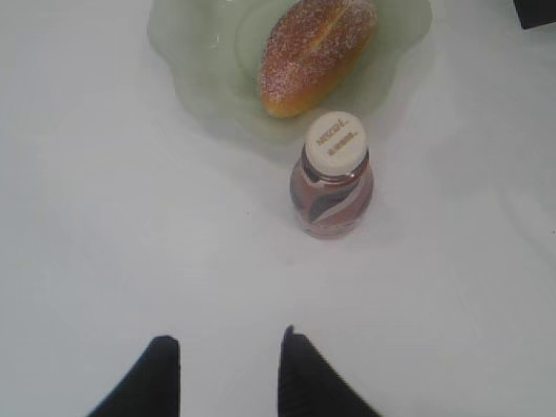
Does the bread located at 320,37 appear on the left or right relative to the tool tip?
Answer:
right
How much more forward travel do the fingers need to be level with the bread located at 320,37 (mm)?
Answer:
314
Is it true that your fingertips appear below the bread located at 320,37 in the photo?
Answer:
yes
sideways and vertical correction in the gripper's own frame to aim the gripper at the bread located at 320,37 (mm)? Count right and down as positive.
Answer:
(71, -71)
